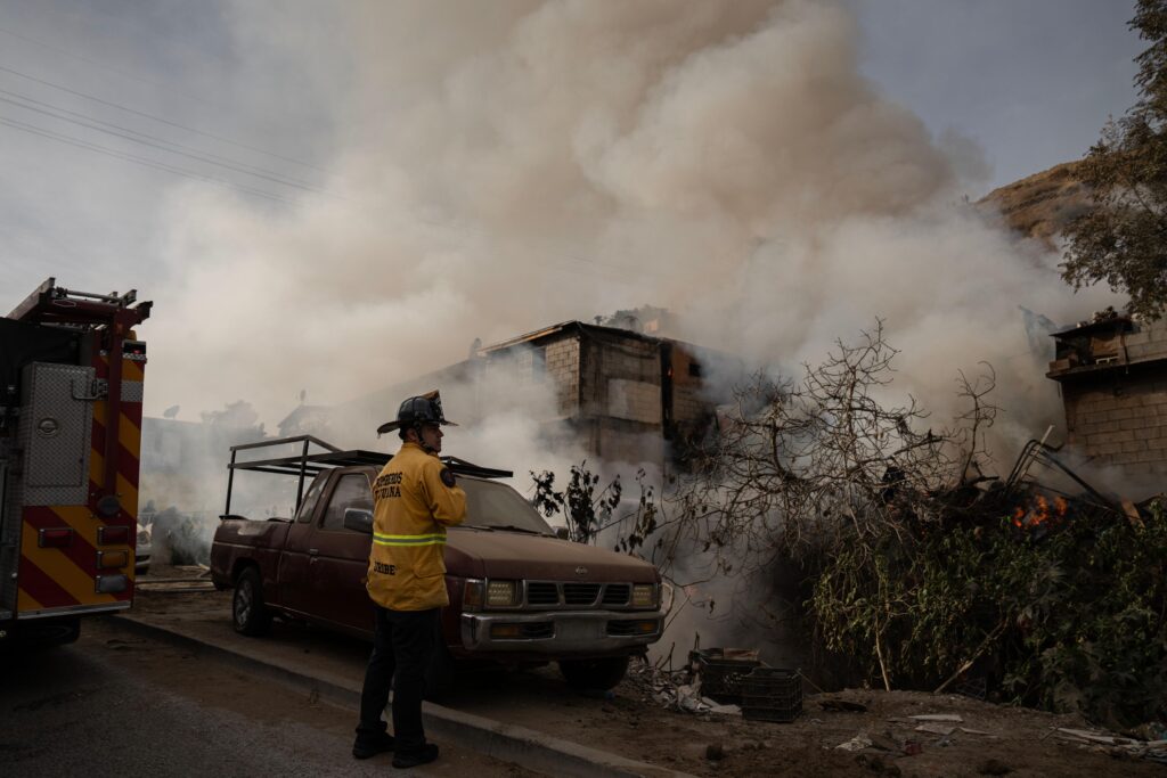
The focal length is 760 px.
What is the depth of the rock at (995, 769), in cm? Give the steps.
Endpoints: (977, 768), (1012, 768)
Real size ≈ 16.6 cm
Size in pixels = 1012 − 977 = 35 px
Distance = focal length × real size / size in pixels = 760 × 16.6 / 35 = 360.5 cm
